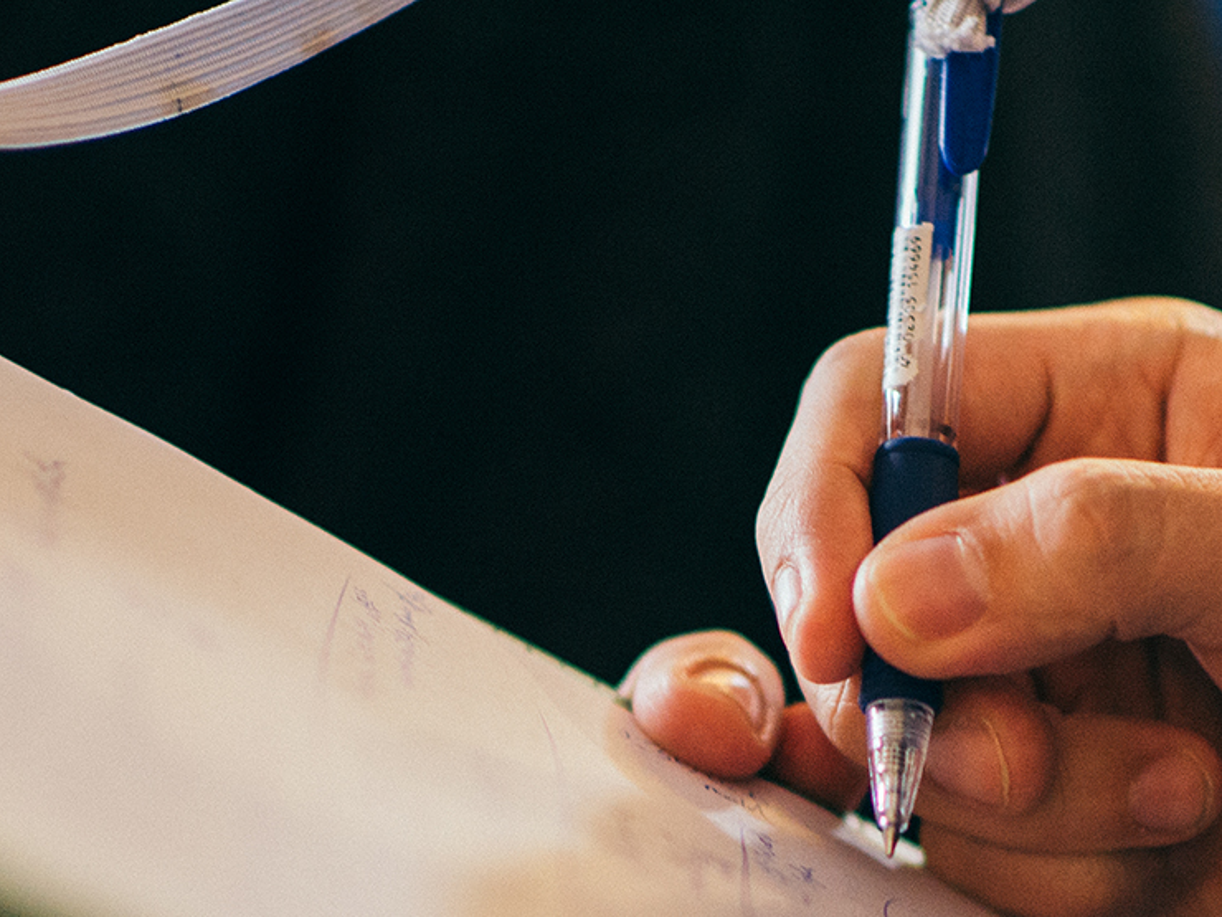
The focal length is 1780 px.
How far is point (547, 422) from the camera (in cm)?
35.4
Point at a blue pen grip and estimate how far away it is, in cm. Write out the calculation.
Location: (894, 506)
Opposite edges: (897, 694), (914, 437)
Size in the image = sqrt((914 - 897)^2 + (694 - 437)^2) = 258 px
Real size ≈ 3.6 cm
Depth = focal length * real size / size in the image = 1780 * 3.6 / 258 = 24.8 cm
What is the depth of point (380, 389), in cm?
34.6
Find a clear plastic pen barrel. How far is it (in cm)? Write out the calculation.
Location: (927, 258)
Opposite edges: (923, 4), (923, 433)
Size in the image = 433 - 4 = 429 px
Real size ≈ 6.1 cm
Depth = focal length * real size / size in the image = 1780 * 6.1 / 429 = 25.3 cm
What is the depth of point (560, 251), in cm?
35.8
